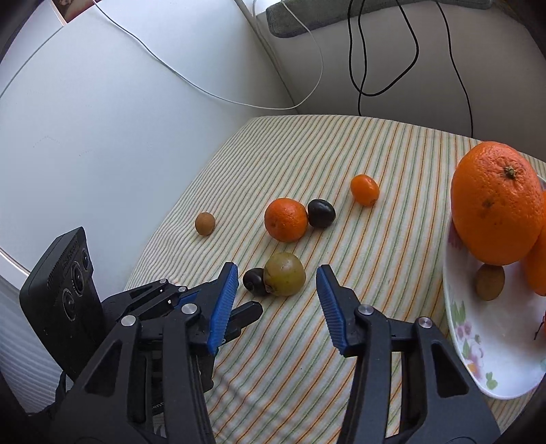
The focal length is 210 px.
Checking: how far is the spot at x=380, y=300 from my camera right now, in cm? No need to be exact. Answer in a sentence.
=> As far as I can tell, the spot at x=380, y=300 is 13cm from the camera.
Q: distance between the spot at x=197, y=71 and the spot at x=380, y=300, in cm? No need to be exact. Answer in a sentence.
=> distance from the spot at x=197, y=71 to the spot at x=380, y=300 is roughly 41cm
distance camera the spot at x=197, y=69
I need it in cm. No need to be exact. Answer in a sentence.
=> In this image, the depth of the spot at x=197, y=69 is roughly 28cm.
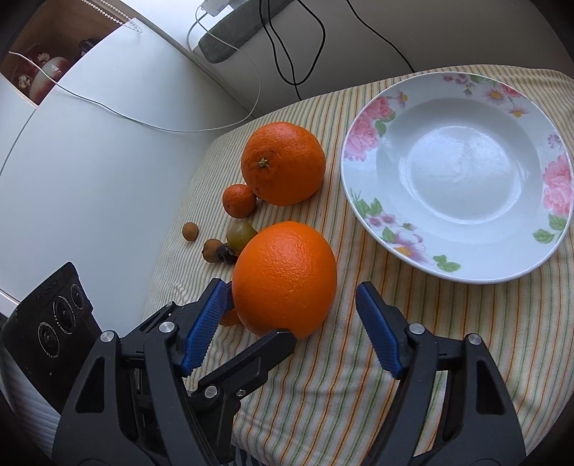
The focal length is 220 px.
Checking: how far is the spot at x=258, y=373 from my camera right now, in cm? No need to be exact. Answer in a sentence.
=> As far as I can tell, the spot at x=258, y=373 is 8cm from the camera.
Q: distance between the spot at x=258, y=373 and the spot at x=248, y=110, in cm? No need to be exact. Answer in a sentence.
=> distance from the spot at x=258, y=373 to the spot at x=248, y=110 is roughly 59cm
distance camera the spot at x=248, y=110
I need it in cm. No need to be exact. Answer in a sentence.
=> In this image, the depth of the spot at x=248, y=110 is roughly 52cm.
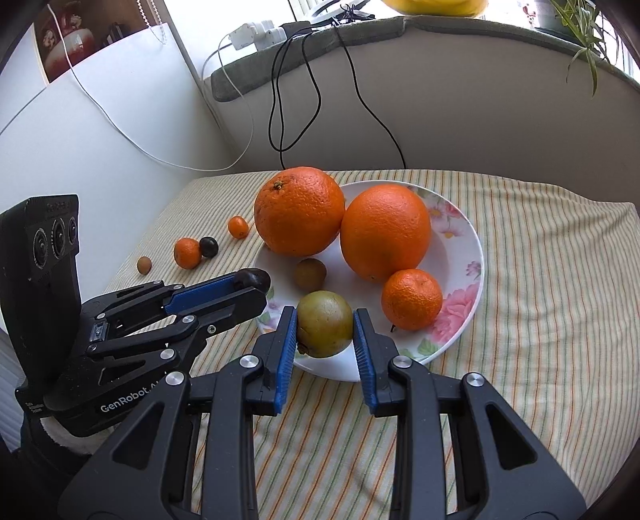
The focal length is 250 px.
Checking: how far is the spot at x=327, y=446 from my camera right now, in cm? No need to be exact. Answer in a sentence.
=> As far as I can tell, the spot at x=327, y=446 is 12cm from the camera.
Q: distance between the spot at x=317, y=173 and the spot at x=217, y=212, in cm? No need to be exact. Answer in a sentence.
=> distance from the spot at x=317, y=173 to the spot at x=217, y=212 is roughly 22cm
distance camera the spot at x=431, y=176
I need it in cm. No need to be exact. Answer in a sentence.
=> In this image, the depth of the spot at x=431, y=176 is roughly 26cm.
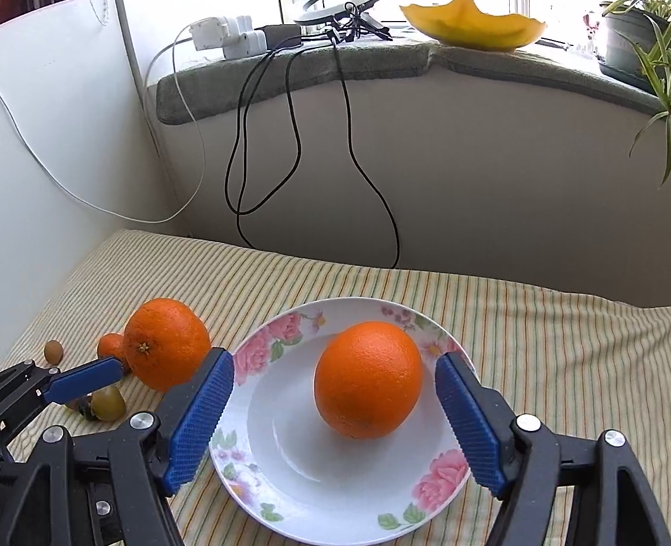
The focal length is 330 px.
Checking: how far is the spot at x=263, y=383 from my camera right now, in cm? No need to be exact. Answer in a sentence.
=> As far as I can tell, the spot at x=263, y=383 is 23cm from the camera.
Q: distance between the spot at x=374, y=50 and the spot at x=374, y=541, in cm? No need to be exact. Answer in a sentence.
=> distance from the spot at x=374, y=50 to the spot at x=374, y=541 is roughly 43cm
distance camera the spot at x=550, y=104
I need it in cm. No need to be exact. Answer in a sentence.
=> In this image, the depth of the spot at x=550, y=104 is roughly 28cm.
